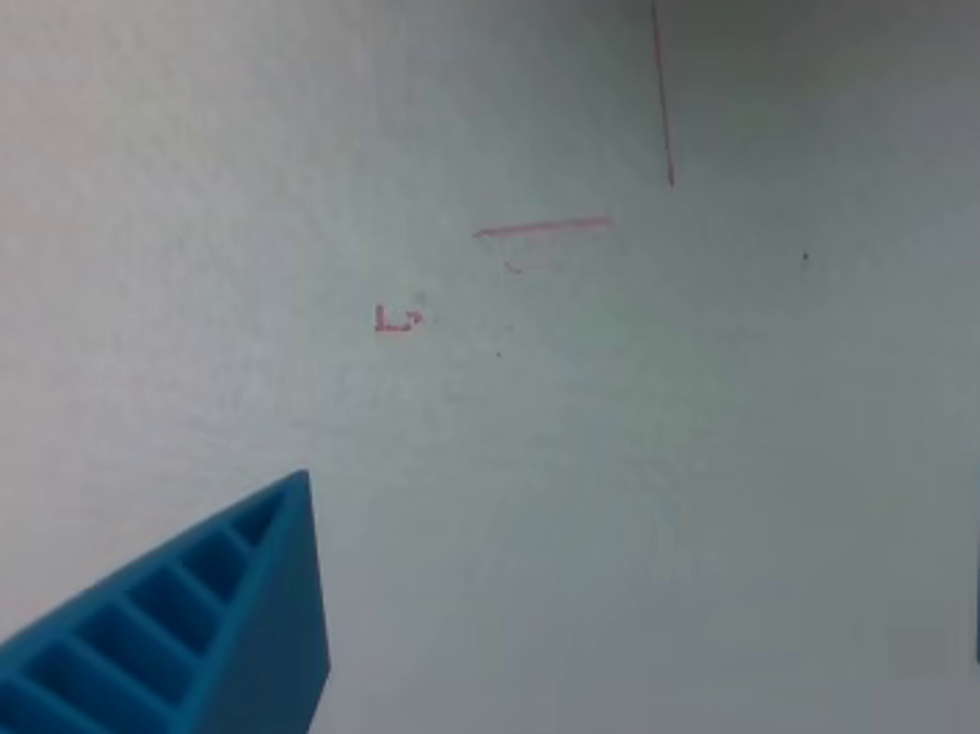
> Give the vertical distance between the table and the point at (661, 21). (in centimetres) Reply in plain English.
The point at (661, 21) is 0 cm above the table.
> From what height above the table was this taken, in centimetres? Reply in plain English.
The camera is 40 cm above the table.
